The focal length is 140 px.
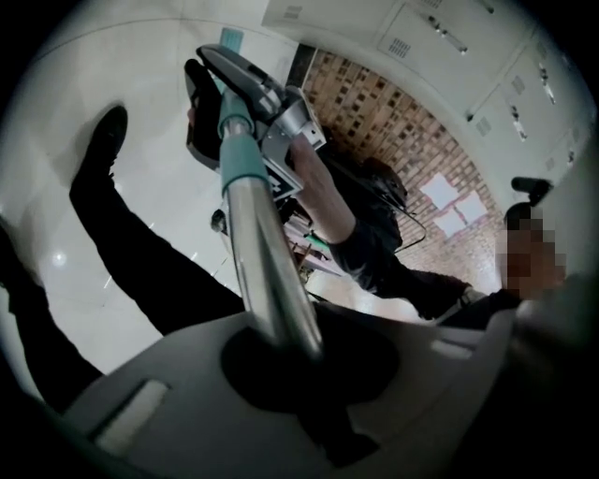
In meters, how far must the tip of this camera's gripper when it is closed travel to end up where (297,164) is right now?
0.159

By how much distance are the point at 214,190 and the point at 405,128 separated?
1181mm

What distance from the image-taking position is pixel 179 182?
489 millimetres

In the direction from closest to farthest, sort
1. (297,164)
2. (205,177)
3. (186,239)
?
(297,164) → (205,177) → (186,239)

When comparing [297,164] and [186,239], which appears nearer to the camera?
[297,164]

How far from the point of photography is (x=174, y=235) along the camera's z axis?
62.9 centimetres

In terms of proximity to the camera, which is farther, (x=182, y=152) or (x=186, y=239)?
(x=186, y=239)

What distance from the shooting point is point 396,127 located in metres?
0.598

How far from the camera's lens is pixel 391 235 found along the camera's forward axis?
36.95 inches

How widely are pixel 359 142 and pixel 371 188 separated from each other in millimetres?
335

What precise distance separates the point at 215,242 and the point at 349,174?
1147mm

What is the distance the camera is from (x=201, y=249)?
96.7cm

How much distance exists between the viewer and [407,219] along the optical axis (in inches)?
40.19

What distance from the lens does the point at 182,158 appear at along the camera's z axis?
1.418ft

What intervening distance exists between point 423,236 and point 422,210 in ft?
1.014

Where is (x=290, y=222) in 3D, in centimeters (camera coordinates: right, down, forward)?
(-9.5, -15.9, 134.3)

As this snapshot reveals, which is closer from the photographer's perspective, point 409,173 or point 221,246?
point 409,173

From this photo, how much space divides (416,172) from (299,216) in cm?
103.0

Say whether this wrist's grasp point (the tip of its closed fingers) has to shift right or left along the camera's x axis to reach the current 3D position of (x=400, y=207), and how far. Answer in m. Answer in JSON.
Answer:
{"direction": "right", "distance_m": 0.613}

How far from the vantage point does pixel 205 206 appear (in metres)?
0.752

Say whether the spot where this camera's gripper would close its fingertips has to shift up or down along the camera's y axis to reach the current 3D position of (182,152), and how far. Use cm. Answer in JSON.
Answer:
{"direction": "up", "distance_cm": 39.8}

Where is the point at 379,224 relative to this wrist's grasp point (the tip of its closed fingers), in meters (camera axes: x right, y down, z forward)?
(0.545, -0.157, 0.803)

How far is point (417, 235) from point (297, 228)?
114.4 centimetres

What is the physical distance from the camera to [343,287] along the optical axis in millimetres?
2633

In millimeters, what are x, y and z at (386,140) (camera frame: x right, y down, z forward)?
(521, -599, 682)

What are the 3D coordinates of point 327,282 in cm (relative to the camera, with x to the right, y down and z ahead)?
(51.7, 84.5, 265.5)

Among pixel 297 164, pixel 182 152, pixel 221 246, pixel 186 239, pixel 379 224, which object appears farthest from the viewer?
pixel 221 246
